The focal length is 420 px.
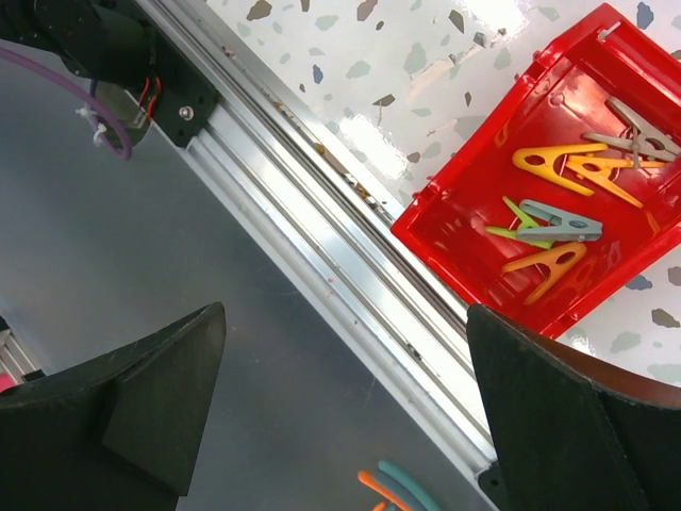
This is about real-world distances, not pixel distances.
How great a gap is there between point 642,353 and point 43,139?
25.67 inches

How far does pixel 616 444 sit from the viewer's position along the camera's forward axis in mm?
66

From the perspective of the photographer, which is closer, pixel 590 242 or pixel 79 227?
pixel 590 242

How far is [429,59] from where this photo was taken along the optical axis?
1.036ft

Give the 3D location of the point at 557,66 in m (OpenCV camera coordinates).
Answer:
(0.138, -0.130, 0.275)

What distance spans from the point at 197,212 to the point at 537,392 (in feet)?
1.303

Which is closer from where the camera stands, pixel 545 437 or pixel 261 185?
pixel 545 437

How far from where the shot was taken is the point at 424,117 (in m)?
0.326

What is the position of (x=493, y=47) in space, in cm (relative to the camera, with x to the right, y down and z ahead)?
(10.3, -15.4, 29.7)

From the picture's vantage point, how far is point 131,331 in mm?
504

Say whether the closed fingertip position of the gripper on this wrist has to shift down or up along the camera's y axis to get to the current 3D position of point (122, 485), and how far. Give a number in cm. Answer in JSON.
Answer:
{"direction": "down", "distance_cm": 2.7}

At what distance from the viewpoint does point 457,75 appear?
0.310m

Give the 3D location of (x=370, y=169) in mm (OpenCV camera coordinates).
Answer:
(18, -77, 352)

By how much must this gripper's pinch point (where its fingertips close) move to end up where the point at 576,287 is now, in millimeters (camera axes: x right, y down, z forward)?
(144, -2, 112)

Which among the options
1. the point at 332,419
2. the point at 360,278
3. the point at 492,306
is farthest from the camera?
the point at 332,419

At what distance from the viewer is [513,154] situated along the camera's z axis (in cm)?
29.4

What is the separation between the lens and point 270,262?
1.329 ft

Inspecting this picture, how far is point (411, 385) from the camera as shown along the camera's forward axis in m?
0.373

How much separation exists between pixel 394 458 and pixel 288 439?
11.5cm

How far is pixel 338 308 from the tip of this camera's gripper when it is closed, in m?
0.238

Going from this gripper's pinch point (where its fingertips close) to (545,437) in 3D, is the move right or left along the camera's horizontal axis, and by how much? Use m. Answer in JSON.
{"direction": "right", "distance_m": 0.044}

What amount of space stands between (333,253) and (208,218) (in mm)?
142

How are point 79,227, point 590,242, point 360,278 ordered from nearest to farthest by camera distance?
point 590,242 < point 360,278 < point 79,227

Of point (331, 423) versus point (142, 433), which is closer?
point (142, 433)

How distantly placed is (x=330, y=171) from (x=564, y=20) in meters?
0.202

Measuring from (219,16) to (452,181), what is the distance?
281mm

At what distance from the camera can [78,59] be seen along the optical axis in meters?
0.329
